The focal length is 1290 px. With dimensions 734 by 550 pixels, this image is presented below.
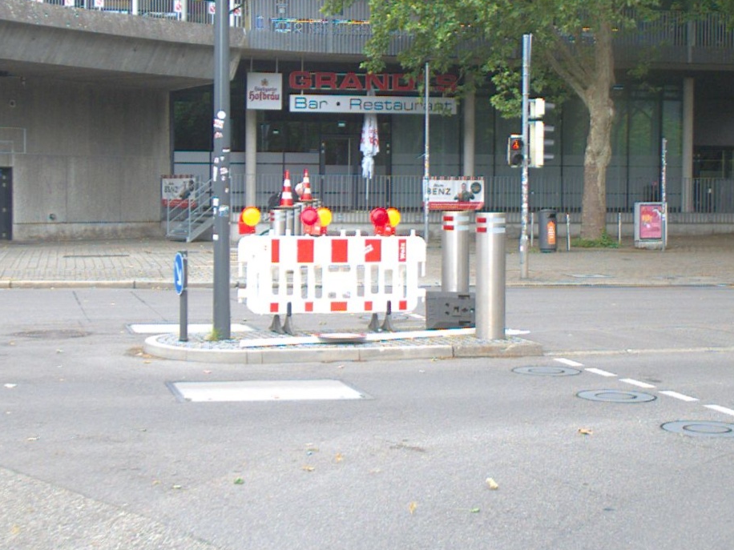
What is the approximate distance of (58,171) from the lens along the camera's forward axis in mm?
39612

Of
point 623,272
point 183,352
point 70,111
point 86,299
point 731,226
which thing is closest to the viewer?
point 183,352

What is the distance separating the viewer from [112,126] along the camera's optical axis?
135ft

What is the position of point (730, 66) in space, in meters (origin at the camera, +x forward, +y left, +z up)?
(44.60, -12.43, 6.80)

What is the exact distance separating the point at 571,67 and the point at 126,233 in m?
15.2

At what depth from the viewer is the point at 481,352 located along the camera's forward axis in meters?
13.4

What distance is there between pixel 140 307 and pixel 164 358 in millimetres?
6725

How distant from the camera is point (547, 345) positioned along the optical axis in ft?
45.3

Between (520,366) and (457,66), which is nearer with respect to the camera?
(520,366)

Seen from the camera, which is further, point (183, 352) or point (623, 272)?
point (623, 272)

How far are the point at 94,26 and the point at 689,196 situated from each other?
22.2m

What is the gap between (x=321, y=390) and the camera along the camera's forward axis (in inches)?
436

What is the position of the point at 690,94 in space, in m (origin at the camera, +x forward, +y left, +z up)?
(45.72, -11.34, 6.04)

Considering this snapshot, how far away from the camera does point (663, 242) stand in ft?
118

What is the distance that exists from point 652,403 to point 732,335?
4945 millimetres

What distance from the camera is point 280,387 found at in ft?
36.4

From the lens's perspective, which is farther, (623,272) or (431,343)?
(623,272)

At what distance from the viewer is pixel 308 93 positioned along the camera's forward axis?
1732 inches

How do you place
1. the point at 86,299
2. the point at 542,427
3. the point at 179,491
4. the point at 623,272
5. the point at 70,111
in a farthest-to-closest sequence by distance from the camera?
the point at 70,111 → the point at 623,272 → the point at 86,299 → the point at 542,427 → the point at 179,491

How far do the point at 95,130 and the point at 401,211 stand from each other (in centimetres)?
997

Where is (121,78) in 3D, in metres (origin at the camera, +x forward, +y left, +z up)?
(38.13, 7.33, 5.61)

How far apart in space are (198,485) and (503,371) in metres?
5.72

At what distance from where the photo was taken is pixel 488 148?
45.9 m
